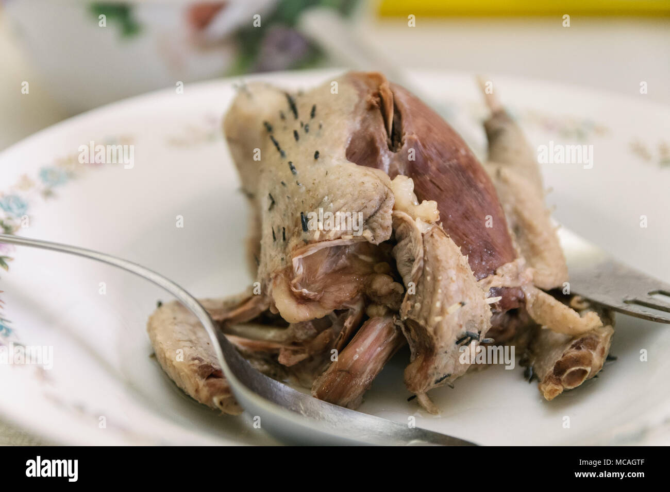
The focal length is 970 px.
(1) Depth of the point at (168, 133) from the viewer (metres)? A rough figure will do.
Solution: Its depth is about 0.37 m.
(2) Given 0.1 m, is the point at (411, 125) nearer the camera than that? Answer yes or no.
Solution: no
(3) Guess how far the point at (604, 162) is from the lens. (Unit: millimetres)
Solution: I'd estimate 354 mm.
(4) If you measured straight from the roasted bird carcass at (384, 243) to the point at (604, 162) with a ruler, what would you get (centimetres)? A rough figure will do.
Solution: It comes to 12 cm.
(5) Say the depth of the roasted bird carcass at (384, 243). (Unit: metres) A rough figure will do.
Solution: Maybe 0.27 m.
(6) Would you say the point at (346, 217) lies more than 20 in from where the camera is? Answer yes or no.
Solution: no
